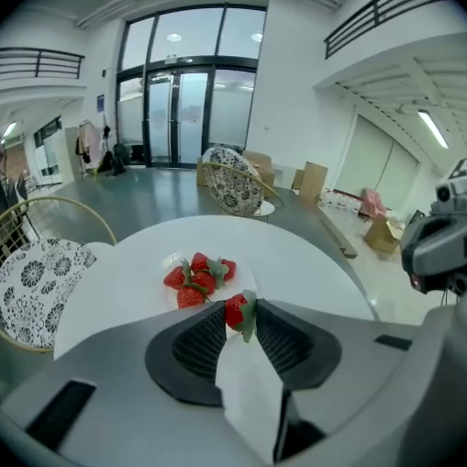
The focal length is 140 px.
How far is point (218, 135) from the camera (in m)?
2.821
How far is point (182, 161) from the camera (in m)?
3.230
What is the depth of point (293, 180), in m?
3.067
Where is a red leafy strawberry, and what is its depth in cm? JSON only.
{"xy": [178, 278], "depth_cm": 16.7}
